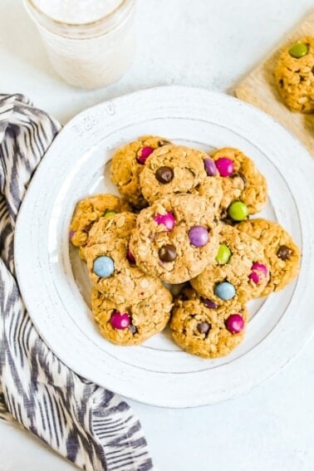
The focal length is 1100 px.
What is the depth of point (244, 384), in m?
0.800
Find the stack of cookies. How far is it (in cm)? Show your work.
Pixel: (181, 246)
Opposite edges: (126, 144), (233, 347)
Size in pixels = √((233 - 126)² + (347 - 144)²) = 229 px
Physical size ≈ 16.2 cm
Distance from the camera = focal length · physical size / size in pixels = 1100 · 16.2 / 229 = 77.8 cm
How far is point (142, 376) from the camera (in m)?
0.801
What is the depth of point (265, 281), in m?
0.780
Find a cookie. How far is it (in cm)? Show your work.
Pixel: (175, 237)
Opposite edges: (143, 271), (208, 203)
Size in pixels = √((208 - 143)² + (271 - 203)²) = 94 px
Physical size ≈ 6.4 cm
Distance from the camera = focal length · physical size / size in pixels = 1100 · 6.4 / 94 = 74.9 cm
